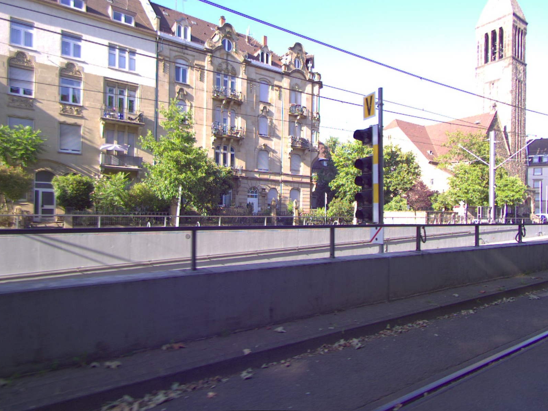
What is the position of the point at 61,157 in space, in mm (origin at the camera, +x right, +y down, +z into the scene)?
(-16271, -3568, 25467)

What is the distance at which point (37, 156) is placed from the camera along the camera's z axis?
24608 millimetres

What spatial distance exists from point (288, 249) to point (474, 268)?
8034 millimetres

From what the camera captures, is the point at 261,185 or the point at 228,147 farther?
the point at 261,185

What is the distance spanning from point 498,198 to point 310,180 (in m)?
27.5

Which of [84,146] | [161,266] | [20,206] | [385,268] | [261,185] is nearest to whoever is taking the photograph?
[385,268]

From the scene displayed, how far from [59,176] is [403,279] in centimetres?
2441

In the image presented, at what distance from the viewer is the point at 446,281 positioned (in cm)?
601

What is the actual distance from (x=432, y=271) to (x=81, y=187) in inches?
918

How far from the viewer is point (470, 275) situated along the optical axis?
21.5ft

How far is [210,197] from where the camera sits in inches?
1030

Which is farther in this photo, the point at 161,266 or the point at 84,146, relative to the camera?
the point at 84,146

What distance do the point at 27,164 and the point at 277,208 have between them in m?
22.5

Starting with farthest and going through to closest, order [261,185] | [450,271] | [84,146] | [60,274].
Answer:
1. [261,185]
2. [84,146]
3. [60,274]
4. [450,271]

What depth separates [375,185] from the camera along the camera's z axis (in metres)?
5.45

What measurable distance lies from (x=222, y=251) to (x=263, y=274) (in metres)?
2.00

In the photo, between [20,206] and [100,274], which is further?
[20,206]

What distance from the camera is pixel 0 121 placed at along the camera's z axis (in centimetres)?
2334

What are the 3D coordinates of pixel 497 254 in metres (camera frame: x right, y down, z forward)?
(4.60, 0.97, 7.07)

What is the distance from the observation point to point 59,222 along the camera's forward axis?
2519 cm

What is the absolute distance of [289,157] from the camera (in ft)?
125

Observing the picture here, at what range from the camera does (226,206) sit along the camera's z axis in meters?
31.2

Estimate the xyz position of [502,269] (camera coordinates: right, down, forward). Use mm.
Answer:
(4887, 1305, 7316)
